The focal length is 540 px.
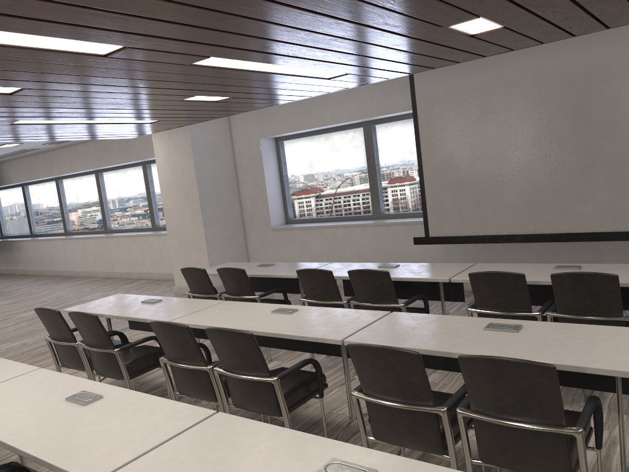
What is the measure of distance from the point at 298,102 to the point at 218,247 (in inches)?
102

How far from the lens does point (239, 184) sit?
899 centimetres

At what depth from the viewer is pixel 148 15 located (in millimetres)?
2304

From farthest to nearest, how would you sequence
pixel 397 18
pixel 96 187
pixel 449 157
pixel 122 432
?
pixel 96 187 > pixel 449 157 > pixel 397 18 > pixel 122 432

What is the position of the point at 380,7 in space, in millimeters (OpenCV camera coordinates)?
(318, -1100, 2622)

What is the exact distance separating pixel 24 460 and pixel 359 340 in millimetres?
1910

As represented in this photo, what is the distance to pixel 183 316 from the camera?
408cm

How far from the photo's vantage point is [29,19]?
2.17m

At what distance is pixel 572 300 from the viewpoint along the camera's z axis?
11.1 ft

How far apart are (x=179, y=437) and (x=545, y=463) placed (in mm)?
1461

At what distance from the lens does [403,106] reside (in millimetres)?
7010

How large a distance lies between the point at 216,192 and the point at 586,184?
535 cm

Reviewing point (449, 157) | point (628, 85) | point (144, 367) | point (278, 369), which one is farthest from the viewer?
point (449, 157)

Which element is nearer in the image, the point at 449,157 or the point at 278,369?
the point at 278,369

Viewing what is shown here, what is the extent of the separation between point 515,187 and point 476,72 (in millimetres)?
1285

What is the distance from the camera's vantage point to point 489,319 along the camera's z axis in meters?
3.07

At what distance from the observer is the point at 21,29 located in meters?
2.28

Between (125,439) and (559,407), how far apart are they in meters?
1.69

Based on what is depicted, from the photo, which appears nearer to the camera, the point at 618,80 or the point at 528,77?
the point at 618,80

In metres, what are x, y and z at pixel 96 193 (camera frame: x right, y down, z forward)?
(-4.93, -0.97, 12.30)

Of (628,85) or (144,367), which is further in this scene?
(628,85)

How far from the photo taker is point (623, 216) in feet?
17.0

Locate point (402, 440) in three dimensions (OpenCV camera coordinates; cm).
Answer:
(41, 97, 257)
